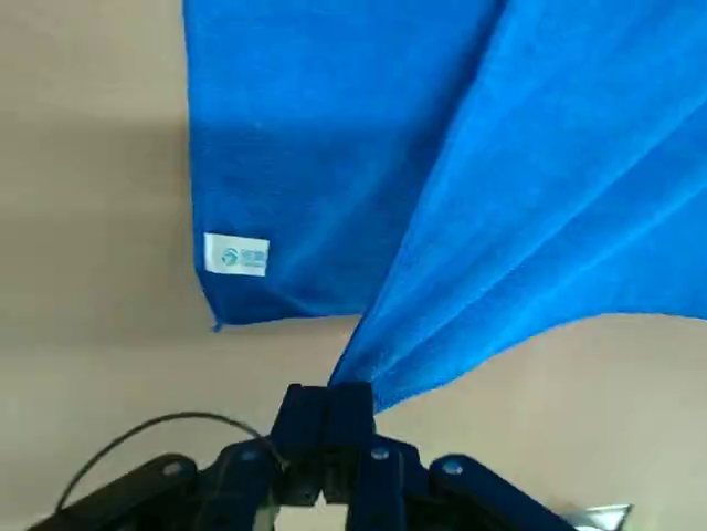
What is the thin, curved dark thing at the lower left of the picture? It looks like a thin cable arching beside the gripper.
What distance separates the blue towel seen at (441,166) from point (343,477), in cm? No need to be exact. Roughly 17 centimeters.
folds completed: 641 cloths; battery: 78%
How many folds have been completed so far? 641 cloths
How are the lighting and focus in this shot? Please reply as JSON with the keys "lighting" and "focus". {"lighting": "bright enough to see clearly, with a soft shadow across part of the scene", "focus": "slightly soft"}
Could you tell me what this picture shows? A black robotic gripper is pinching the corner of a blue cloth above a plain beige surface.
